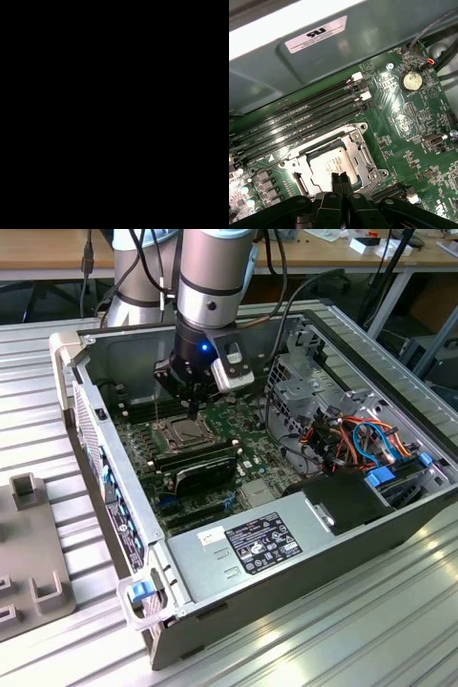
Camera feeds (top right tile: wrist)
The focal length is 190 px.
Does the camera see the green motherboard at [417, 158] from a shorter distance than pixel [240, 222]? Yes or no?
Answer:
no
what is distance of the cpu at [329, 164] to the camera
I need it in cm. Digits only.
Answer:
19.5
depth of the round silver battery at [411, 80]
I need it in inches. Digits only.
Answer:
8.0
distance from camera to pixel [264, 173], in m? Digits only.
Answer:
0.190
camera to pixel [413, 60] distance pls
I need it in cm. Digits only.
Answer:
21.1
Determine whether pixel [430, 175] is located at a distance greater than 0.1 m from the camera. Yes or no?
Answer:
yes
